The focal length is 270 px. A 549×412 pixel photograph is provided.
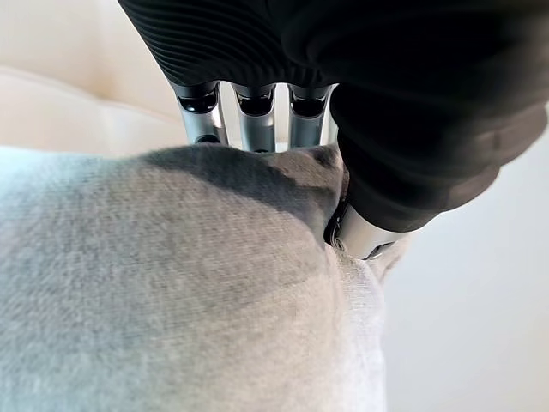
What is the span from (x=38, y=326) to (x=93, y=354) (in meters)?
0.02

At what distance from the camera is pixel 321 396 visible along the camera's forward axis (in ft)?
0.32

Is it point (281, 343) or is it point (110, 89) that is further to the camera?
point (110, 89)

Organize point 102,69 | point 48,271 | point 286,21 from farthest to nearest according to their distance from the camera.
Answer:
point 102,69, point 48,271, point 286,21

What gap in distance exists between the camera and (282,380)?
9.1 centimetres

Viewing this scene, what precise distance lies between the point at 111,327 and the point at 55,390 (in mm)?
20

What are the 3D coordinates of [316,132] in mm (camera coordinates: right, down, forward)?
(16, -38, 115)

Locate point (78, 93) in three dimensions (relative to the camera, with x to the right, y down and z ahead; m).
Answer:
(-0.264, -0.165, 0.353)

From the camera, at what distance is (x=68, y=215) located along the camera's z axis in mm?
81

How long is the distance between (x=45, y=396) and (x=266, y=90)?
0.395 ft

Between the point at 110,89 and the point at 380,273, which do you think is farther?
the point at 110,89

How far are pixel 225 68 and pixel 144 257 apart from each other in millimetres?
62

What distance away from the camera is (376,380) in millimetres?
114

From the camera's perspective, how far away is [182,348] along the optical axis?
0.268 feet

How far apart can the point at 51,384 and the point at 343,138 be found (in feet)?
0.34

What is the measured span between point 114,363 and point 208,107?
0.341 ft

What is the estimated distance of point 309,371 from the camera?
0.10 meters

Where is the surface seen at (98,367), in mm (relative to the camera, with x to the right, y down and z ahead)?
(-51, 42, 75)

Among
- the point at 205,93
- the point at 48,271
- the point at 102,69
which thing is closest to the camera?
the point at 48,271

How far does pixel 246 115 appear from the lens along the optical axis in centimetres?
12.9

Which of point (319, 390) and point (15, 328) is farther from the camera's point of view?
point (319, 390)

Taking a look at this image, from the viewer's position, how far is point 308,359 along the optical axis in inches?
3.78

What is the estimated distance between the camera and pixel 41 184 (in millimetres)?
81
